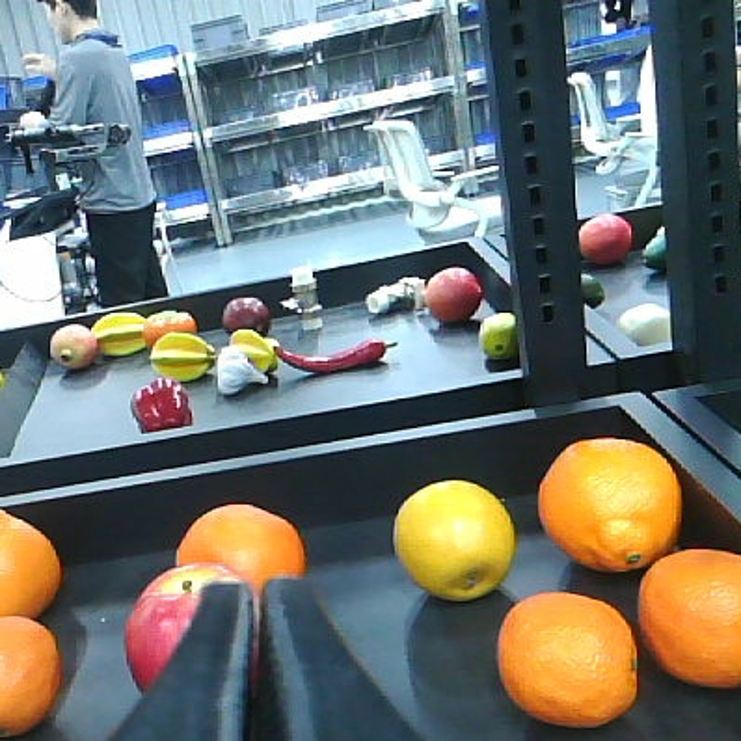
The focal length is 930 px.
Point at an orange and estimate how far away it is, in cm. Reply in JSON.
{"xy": [710, 615], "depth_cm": 50.7}
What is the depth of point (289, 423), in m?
0.934
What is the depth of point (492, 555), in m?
0.638
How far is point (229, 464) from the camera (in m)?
0.837
